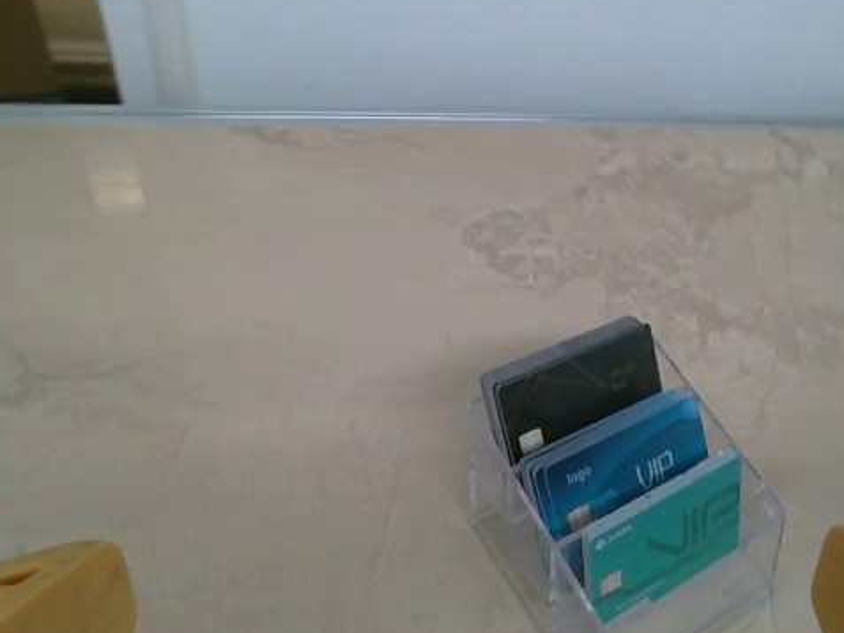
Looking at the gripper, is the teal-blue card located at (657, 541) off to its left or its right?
Right

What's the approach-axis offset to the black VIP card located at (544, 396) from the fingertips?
181 mm

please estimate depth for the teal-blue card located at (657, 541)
282 mm

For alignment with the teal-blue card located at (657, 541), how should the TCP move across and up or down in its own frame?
Right by 79 mm / down by 137 mm

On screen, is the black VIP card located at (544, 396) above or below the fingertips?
Above

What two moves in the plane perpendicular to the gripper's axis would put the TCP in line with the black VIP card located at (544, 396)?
Right by 34 mm / down by 91 mm

